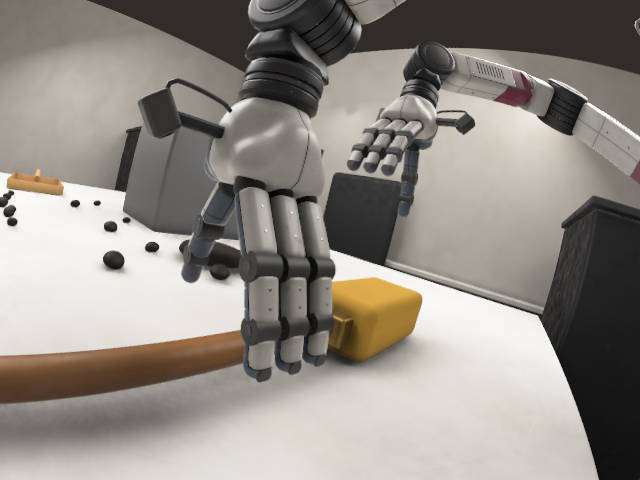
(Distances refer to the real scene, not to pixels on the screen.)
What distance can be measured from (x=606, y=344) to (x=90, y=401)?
135.3 cm

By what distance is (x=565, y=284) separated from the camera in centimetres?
103.1

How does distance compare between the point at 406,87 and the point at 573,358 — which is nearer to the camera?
the point at 406,87

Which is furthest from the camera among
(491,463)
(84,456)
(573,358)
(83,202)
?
(83,202)

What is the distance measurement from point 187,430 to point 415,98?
1.497ft

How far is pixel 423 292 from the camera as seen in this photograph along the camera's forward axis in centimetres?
98.2

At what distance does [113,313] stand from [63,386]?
0.197 meters

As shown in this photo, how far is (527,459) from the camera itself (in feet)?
0.614

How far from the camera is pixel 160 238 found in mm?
796

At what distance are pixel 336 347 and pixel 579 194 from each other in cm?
206.2

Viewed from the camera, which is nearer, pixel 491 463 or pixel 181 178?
pixel 491 463

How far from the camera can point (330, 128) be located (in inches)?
105.79

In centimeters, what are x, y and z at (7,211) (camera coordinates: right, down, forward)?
(-78.1, -7.1, 47.0)

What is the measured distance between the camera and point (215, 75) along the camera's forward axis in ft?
10.715

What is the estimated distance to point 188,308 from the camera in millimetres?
396

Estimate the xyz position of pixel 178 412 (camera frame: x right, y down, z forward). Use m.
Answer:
(-0.109, 0.133, 0.191)

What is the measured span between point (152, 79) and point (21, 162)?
1.658 metres

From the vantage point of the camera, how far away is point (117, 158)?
2644mm

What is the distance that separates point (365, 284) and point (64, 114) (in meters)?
3.266

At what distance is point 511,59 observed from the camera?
5.666 ft

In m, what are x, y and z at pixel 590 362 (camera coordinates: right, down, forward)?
(0.990, 0.448, 0.735)

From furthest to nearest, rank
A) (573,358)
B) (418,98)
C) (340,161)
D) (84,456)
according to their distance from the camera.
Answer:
(340,161)
(573,358)
(418,98)
(84,456)

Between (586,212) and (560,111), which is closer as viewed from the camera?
(560,111)
